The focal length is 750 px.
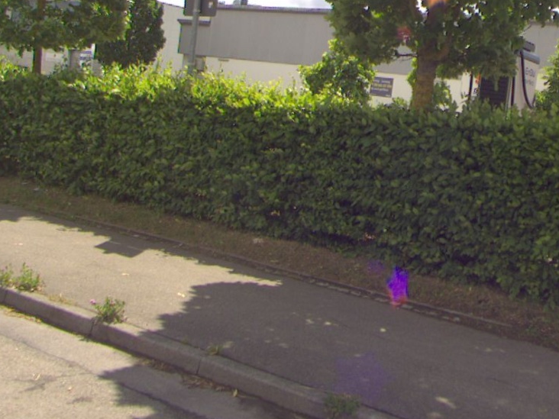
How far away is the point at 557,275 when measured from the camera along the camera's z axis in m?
6.12

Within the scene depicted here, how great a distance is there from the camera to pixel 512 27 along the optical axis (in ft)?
24.5

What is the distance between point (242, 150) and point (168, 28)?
6186 centimetres

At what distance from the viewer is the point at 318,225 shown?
7.81m

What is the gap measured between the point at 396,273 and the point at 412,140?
1.25m

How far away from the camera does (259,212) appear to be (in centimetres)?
836

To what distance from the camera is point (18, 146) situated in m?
11.1

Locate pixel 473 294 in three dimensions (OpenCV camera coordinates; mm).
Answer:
(1728, 735, 6569)

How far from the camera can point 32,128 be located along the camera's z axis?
10849 millimetres

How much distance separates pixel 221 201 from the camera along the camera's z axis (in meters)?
8.61

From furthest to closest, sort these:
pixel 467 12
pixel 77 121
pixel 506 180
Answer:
pixel 77 121
pixel 467 12
pixel 506 180

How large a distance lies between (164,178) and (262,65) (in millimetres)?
46313

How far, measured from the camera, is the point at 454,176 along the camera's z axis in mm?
6664

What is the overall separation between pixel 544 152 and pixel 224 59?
5205 cm

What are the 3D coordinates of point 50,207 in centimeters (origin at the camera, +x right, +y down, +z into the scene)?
(-279, -4, 986)

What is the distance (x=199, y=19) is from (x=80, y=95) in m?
1.86

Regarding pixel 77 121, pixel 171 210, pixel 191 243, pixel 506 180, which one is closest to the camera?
pixel 506 180

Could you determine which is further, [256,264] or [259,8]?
[259,8]

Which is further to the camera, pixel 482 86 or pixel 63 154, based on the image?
pixel 63 154

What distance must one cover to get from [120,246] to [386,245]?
2.75 m

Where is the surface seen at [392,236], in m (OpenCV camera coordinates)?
(1.23, 0.28, 8.05)

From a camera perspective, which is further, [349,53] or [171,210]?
[171,210]

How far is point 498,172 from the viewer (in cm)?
641
